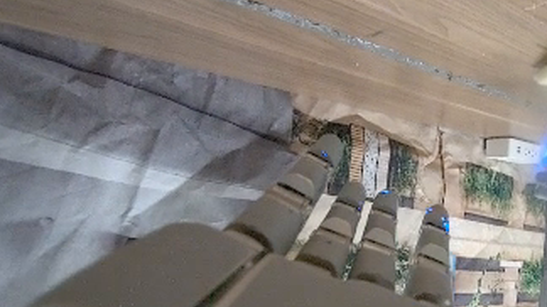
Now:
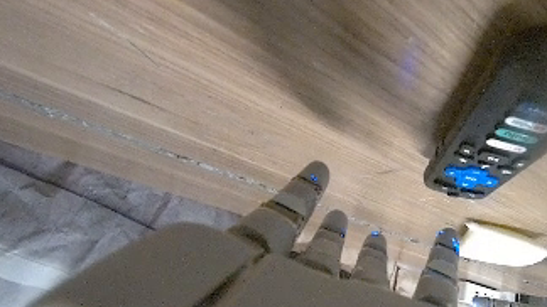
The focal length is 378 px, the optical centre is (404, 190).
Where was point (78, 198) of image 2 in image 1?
[127, 87]
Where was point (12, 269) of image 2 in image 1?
[90, 164]
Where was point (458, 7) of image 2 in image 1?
out of view
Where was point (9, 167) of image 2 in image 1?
[50, 60]
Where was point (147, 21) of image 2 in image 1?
out of view
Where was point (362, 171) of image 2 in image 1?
out of view
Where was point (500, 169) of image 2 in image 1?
out of view
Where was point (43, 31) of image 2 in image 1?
out of view
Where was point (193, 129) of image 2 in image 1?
out of view
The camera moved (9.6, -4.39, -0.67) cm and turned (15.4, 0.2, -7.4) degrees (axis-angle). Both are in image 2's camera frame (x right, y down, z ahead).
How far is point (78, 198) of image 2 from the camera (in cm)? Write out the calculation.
In image 1: (127, 87)
Lens distortion: small, but non-square pixels can throw off triangulation
Depth by eye ≈ 51.6 cm
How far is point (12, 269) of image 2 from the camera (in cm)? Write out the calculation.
In image 1: (90, 164)
Lens distortion: small, but non-square pixels can throw off triangulation
Depth by eye ≈ 46.9 cm
